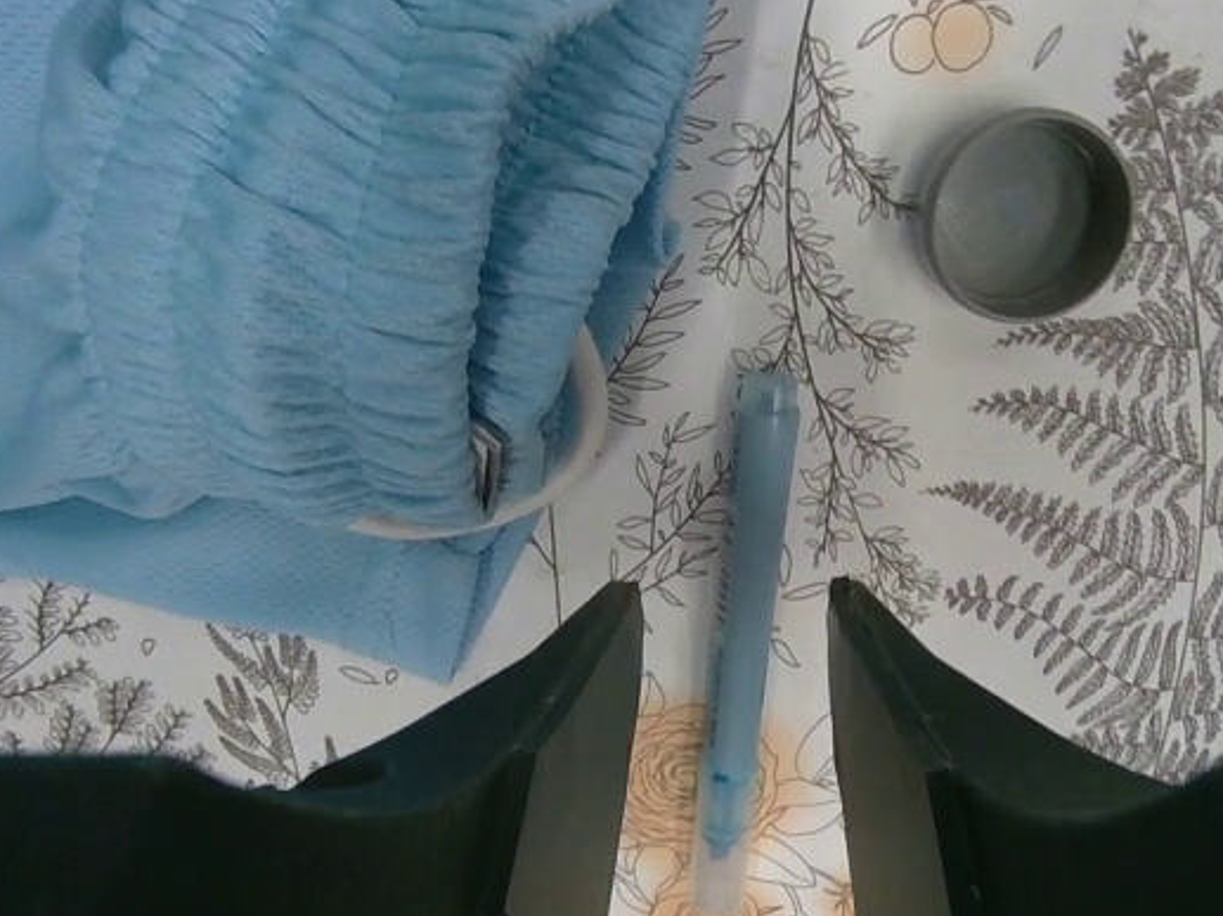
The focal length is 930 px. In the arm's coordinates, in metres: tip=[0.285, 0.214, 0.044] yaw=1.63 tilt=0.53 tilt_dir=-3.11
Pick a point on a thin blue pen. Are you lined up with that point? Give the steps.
Thin blue pen: at (769, 396)
Going straight down, the gripper lands at: (732, 546)
Offset right in the picture ≈ 0.007 m
Offset up in the picture ≈ 0.028 m
Picture right, in the arm's axes = (cos(yaw), sin(yaw)) = (cos(1.63), sin(1.63)) = (-0.059, 0.998)
Picture up, in the arm's axes = (-sin(yaw), cos(yaw)) = (-0.998, -0.059)
Move = offset right × picture right + offset up × picture up = 0.007 × (-0.059, 0.998) + 0.028 × (-0.998, -0.059) = (-0.028, 0.005) m
Goal = tip + move = (0.285, 0.214) + (-0.028, 0.005) = (0.257, 0.219) m
Distance to move = √((-0.028)² + 0.005²) = 0.028 m
Lined up (within 0.02 m)? 0.028 ≥ 0.02, so no
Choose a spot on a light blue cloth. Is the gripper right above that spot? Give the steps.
Light blue cloth: at (339, 173)
Going straight down, the gripper lands at: (732, 546)
Offset right in the picture ≈ -0.043 m
Offset up in the picture ≈ 0.066 m
Picture right, in the arm's axes = (cos(yaw), sin(yaw)) = (cos(1.63), sin(1.63)) = (-0.059, 0.998)
Picture up, in the arm's axes = (-sin(yaw), cos(yaw)) = (-0.998, -0.059)
Move = offset right × picture right + offset up × picture up = -0.043 × (-0.059, 0.998) + 0.066 × (-0.998, -0.059) = (-0.063, -0.047) m
Goal = tip + move = (0.285, 0.214) + (-0.063, -0.047) = (0.222, 0.167) m
Distance to move = √((-0.063)² + (-0.047)²) = 0.079 m
Lined up (within 0.02 m)? 0.079 ≥ 0.02, so no
